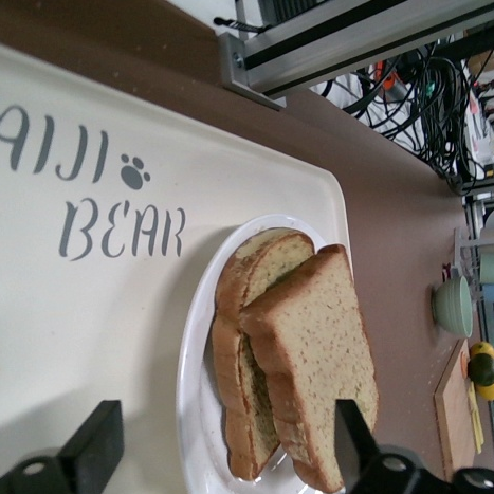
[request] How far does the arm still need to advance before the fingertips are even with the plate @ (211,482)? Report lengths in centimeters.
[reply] 5
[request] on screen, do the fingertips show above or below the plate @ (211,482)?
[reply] above
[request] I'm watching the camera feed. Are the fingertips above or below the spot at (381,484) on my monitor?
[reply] above
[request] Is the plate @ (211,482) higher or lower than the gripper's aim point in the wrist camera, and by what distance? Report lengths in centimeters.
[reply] down: 6
